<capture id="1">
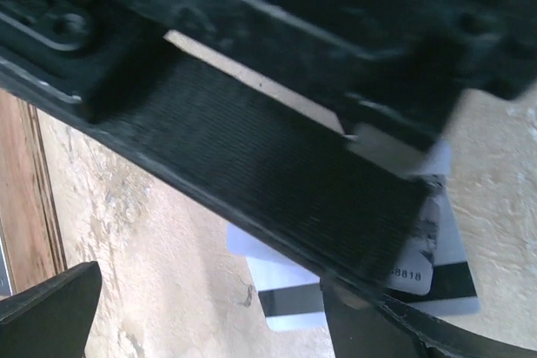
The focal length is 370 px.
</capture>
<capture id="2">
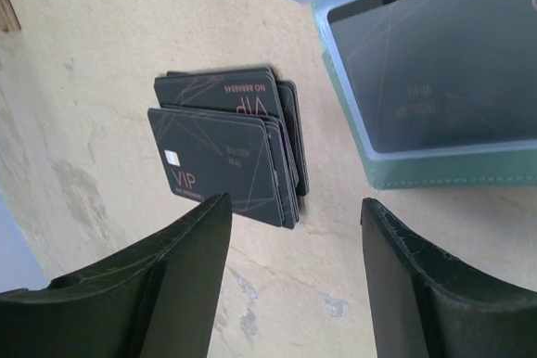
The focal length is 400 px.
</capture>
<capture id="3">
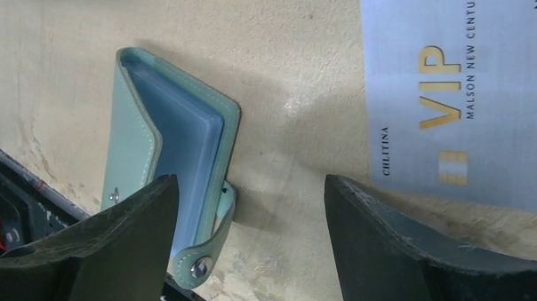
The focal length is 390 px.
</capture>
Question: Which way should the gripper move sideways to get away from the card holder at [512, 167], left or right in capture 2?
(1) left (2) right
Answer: 1

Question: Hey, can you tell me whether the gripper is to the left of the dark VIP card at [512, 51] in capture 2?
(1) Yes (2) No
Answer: 1

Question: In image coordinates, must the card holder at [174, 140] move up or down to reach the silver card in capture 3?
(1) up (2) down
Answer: 1

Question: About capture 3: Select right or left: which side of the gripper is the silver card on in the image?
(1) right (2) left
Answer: 1

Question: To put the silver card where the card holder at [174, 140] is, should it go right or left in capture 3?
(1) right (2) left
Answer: 2

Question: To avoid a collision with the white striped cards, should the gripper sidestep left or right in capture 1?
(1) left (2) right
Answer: 1

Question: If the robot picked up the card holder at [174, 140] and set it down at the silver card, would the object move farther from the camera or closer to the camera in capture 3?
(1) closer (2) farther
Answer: 1

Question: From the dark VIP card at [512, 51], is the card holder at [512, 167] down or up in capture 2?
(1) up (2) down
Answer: 2

